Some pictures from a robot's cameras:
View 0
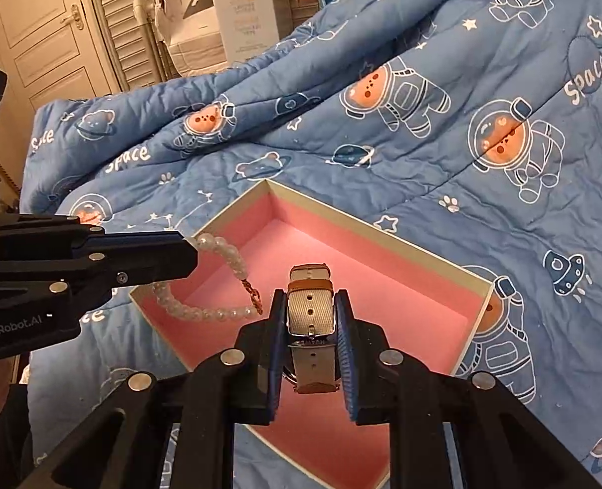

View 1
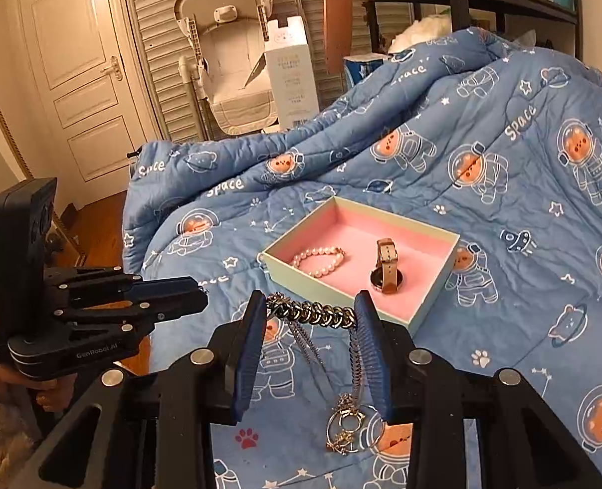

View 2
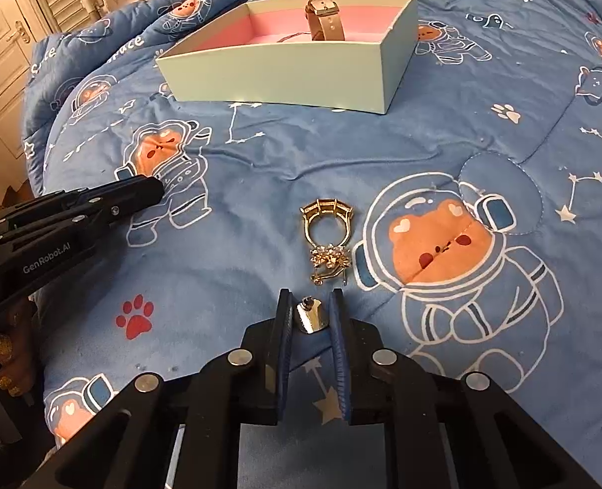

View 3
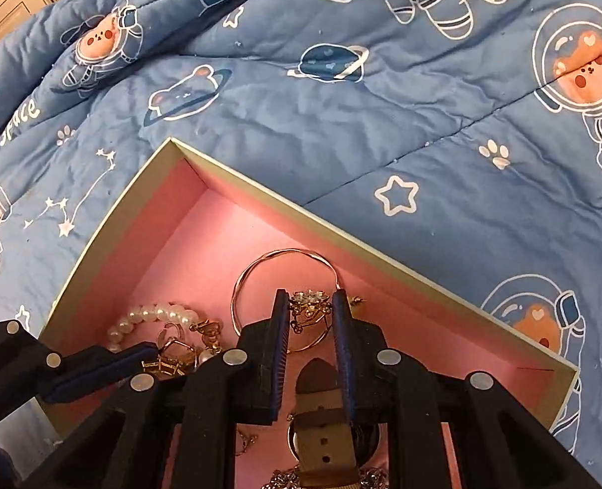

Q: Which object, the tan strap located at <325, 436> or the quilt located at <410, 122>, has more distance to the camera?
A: the quilt
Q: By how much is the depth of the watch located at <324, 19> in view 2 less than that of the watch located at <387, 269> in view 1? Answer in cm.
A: 14.9 cm
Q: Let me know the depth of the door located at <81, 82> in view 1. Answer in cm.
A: roughly 159.4 cm
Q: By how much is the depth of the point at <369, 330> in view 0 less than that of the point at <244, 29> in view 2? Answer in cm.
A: 19.2 cm
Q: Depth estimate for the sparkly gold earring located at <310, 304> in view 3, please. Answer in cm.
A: roughly 13.0 cm
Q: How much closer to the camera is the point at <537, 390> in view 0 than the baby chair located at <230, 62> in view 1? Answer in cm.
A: 118.3 cm
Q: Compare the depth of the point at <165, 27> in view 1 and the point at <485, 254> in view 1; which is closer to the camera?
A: the point at <485, 254> in view 1
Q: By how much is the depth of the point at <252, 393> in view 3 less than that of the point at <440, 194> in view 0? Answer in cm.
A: 20.7 cm
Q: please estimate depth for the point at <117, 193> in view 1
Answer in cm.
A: roughly 220.3 cm
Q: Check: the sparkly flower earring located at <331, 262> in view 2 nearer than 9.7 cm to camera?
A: nope
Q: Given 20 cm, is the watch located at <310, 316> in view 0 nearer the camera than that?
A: yep
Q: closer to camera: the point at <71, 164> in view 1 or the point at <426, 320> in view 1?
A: the point at <426, 320> in view 1
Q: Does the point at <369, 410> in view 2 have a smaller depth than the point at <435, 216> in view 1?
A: yep
